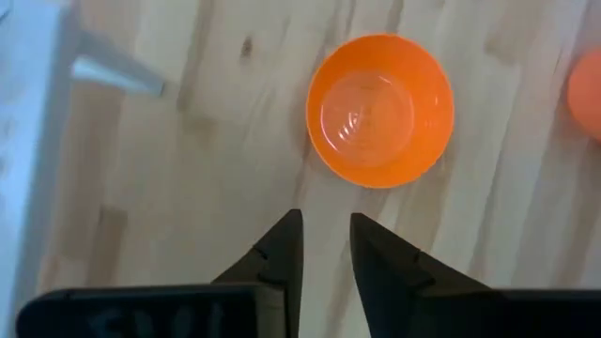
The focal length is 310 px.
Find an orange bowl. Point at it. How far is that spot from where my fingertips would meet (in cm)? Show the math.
Where the fingertips would meet: at (331, 225), depth: about 11.0 cm
Orange bowl: at (380, 98), depth: about 27.8 cm
Forward = object depth - fingertip depth = 27.8 - 11.0 = 16.8 cm
Right of the fingertips: about 6.1 cm
Down from the fingertips: about -8.6 cm
Straight-line distance = sqrt(forward^2 + right^2 + down^2) = sqrt(16.8^2 + 6.1^2 + (-8.6)^2) = 19.8 cm
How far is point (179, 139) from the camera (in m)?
0.27
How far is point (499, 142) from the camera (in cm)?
29.5
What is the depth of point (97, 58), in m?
0.16
